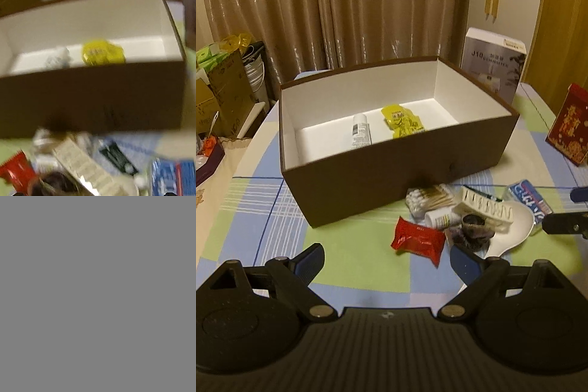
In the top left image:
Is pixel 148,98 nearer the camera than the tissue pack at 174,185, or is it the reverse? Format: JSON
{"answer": "tissue pack at 174,185"}
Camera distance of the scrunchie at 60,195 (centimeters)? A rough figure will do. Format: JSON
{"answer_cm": 23}
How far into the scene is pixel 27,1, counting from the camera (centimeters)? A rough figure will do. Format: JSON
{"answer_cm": 137}
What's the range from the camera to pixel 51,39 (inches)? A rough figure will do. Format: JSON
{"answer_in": 20}
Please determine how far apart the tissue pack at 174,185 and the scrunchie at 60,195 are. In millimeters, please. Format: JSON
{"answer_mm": 120}
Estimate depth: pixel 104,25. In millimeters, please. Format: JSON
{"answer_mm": 484}
